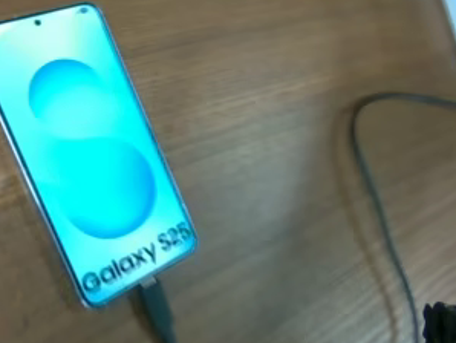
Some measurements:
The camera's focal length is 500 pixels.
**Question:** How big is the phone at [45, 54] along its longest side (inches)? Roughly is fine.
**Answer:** About 6 in, I think.

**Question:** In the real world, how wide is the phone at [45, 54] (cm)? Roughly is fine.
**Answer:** It's about 7 cm across.

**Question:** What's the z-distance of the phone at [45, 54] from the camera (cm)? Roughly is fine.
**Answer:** 25 cm.

